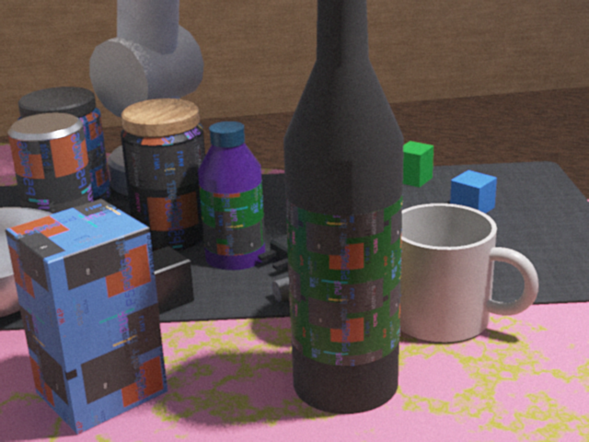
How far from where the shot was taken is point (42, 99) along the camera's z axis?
886 millimetres

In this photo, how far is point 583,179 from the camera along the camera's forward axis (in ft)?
10.067

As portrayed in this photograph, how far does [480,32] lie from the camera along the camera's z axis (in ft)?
12.576

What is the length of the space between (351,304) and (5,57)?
3.285 m

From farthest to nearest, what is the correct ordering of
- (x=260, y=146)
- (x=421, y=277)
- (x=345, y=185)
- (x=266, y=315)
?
1. (x=260, y=146)
2. (x=266, y=315)
3. (x=421, y=277)
4. (x=345, y=185)

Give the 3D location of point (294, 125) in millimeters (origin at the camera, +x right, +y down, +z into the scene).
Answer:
(0, -59, 545)

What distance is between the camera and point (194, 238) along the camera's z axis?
2.713 feet

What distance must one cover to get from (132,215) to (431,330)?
0.312 meters

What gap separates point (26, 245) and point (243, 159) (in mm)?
246

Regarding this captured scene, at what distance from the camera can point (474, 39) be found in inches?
151.21

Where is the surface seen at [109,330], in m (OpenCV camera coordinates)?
(-0.122, 0.072, 0.583)

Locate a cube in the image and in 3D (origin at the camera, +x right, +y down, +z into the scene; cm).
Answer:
(474, 191), at (17.6, -2.9, 86.4)

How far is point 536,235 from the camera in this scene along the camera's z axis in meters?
0.834

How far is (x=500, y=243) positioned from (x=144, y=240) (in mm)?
377

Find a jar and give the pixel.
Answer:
(165, 169)

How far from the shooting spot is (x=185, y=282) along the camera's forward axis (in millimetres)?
731

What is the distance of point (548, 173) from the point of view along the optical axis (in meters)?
0.968

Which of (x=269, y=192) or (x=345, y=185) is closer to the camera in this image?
(x=345, y=185)

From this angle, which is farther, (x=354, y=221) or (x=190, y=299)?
(x=190, y=299)
